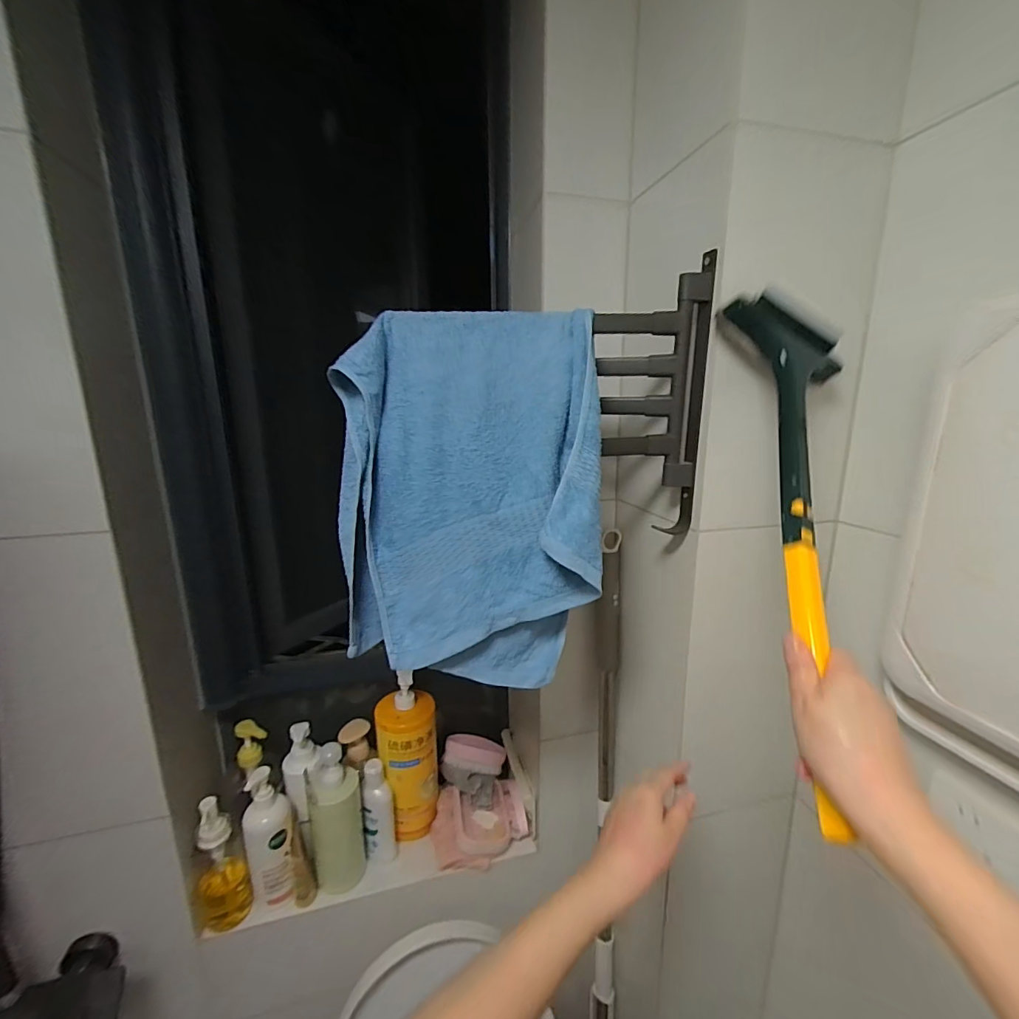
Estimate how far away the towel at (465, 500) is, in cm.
46.6
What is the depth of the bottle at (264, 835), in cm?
71.8
